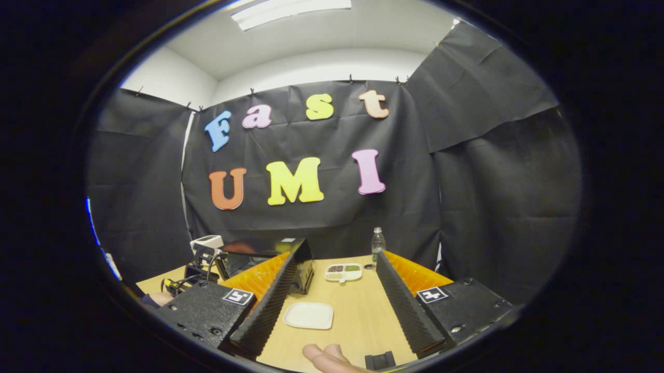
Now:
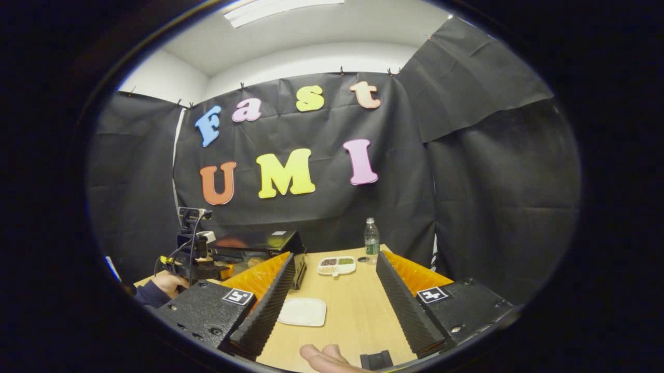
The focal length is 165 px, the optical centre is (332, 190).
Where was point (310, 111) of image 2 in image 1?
[320, 119]
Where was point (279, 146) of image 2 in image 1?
[289, 154]
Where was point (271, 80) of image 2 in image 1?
[280, 86]
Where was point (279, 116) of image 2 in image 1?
[289, 124]
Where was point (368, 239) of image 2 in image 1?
[374, 247]
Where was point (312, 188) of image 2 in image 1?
[321, 197]
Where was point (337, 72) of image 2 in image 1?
[346, 80]
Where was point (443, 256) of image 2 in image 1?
[446, 264]
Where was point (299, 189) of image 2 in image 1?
[308, 197]
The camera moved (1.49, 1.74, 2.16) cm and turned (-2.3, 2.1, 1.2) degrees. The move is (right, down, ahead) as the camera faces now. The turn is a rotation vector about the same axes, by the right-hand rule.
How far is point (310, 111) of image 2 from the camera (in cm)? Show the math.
In image 1: (320, 119)
Lens distortion: too large to triangulate
Depth by eye ~ 98.3 cm
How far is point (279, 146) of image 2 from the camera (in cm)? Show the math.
In image 1: (289, 154)
Lens distortion: too large to triangulate
Depth by eye ~ 97.9 cm
